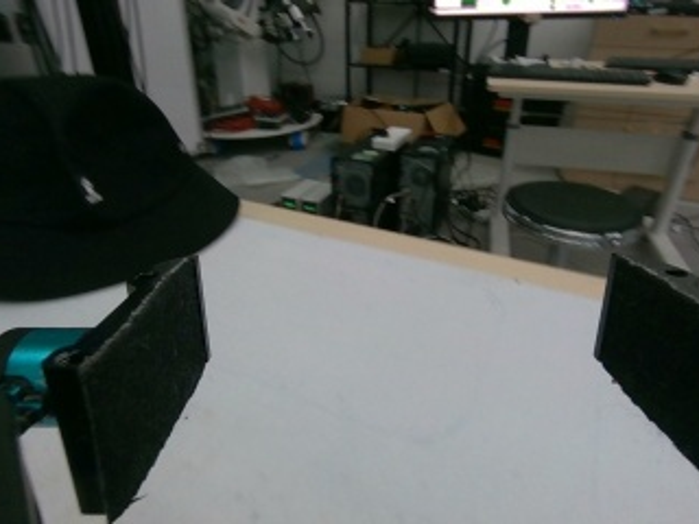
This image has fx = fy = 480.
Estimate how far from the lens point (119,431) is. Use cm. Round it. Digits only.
7

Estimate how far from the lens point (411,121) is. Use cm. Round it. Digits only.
263

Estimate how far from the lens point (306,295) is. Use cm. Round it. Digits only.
40

